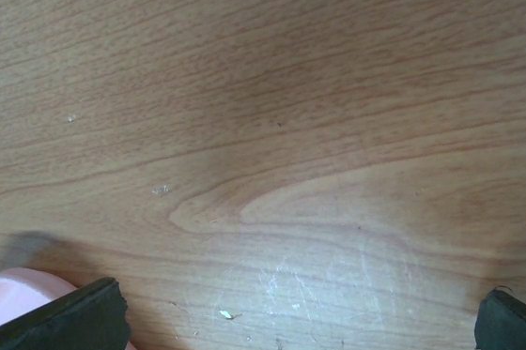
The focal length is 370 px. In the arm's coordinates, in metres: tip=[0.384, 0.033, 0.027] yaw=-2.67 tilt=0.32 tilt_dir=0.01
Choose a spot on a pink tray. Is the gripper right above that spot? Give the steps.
Pink tray: at (24, 288)
Where the gripper would land: (320, 272)
Offset right in the picture ≈ -0.107 m
Offset up in the picture ≈ -0.018 m
Picture right, in the arm's axes = (cos(yaw), sin(yaw)) = (cos(-2.67), sin(-2.67)) = (-0.891, -0.454)
Picture up, in the arm's axes = (-sin(yaw), cos(yaw)) = (0.454, -0.891)
Move = offset right × picture right + offset up × picture up = -0.107 × (-0.891, -0.454) + (-0.018) × (0.454, -0.891) = (0.087, 0.065) m
Goal = tip + move = (0.384, 0.033) + (0.087, 0.065) = (0.471, 0.098) m
Length of the move = √(0.087² + 0.065²) = 0.109 m
Lined up (within 0.02 m)? 0.109 ≥ 0.02, so no
